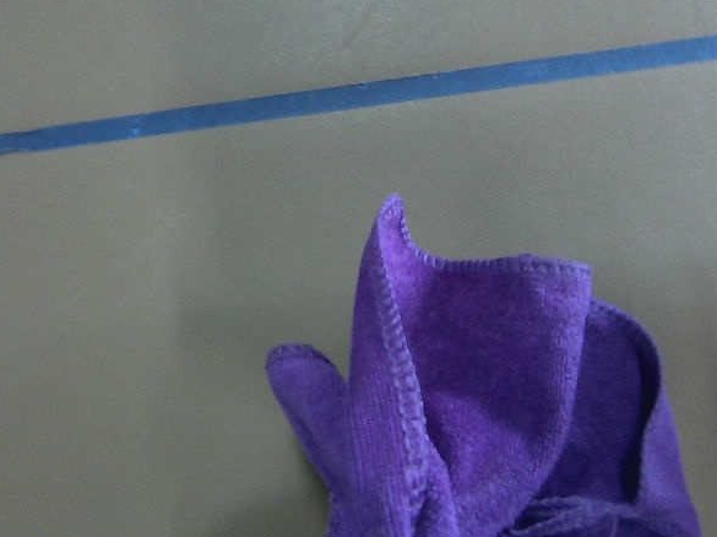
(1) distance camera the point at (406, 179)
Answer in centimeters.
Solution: approximately 23.2 cm
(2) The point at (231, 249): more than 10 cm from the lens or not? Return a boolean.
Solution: true
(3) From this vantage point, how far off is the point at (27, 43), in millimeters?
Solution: approximately 244 mm
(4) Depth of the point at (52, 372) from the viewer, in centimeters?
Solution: approximately 23.6 cm
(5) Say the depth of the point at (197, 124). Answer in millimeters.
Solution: approximately 238 mm
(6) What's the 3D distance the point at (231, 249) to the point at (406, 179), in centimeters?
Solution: approximately 7.8 cm
